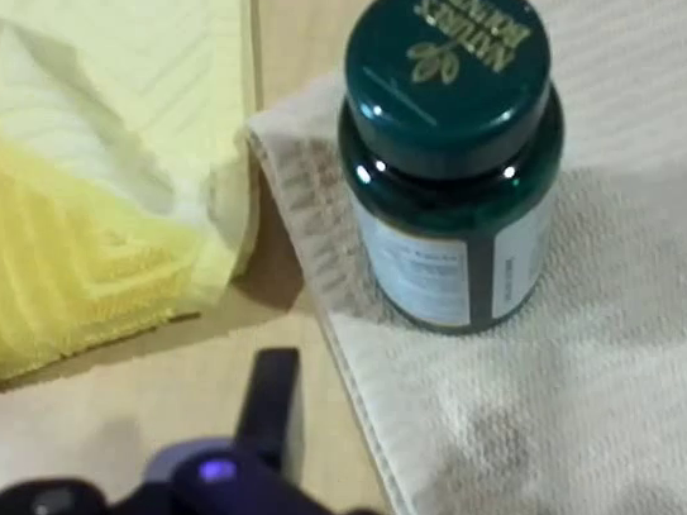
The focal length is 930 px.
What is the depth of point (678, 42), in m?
0.292
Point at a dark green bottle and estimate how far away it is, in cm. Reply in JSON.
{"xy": [454, 114], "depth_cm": 17.0}
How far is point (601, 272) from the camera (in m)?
0.271
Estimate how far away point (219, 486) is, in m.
0.111
